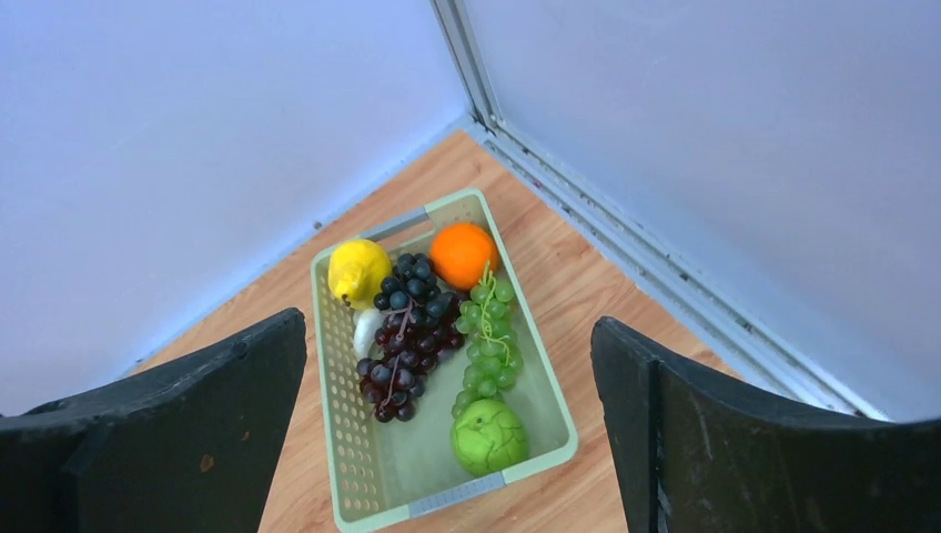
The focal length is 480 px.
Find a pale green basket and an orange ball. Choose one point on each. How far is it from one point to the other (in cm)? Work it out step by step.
Pale green basket: pixel (400, 478), depth ≈ 46.5 cm
Orange ball: pixel (462, 244), depth ≈ 49.7 cm
Offset across the image ≈ 23.8 cm
Depth offset = 49.7 − 46.5 = 3.2 cm
Straight-line distance = √(offset across the image² + depth offset²) = √(23.8² + 3.2²) = 24.0 cm
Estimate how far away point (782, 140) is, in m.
0.313
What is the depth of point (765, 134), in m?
0.323
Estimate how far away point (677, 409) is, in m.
0.086
